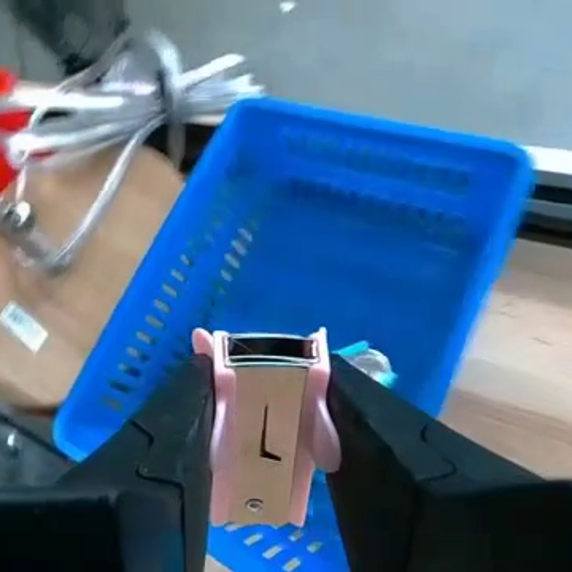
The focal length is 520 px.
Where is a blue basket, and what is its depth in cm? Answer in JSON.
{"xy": [340, 224], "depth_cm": 22.6}
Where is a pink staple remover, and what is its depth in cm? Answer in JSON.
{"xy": [272, 429], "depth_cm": 9.7}
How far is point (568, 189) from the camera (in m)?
0.19
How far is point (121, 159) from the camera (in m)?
0.25
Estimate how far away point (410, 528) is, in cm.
6.3
